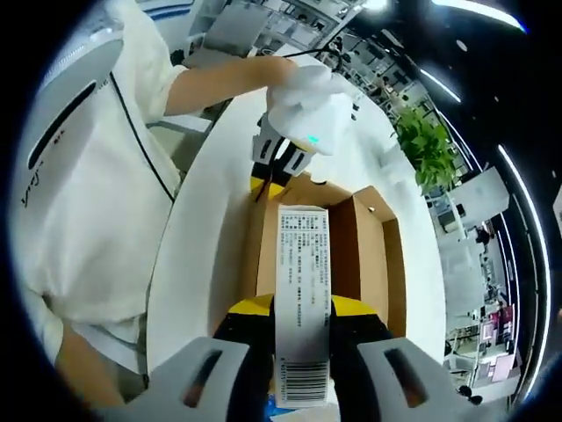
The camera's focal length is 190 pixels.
The lid at (372,255) and the white table at (395,202) are 44.5 centimeters apart.
The camera's distance to the box at (356,251) comes out to 27.4 centimeters.
The spot at (353,167) appears at a camera distance of 56.0 centimeters.
The picture puts the white table at (395,202) at a depth of 65.5 centimeters.
As the crow flies, the green plant at (426,145) to the box at (356,251) is 53.9 centimeters.
The camera's distance to the lid at (372,255) is greater than its distance to the spot at (344,283) by 4.5 centimeters.
The depth of the spot at (443,205) is 314.4 centimeters.
Of the spot at (272,311) and the green plant at (426,145), nearest the camera position is the spot at (272,311).
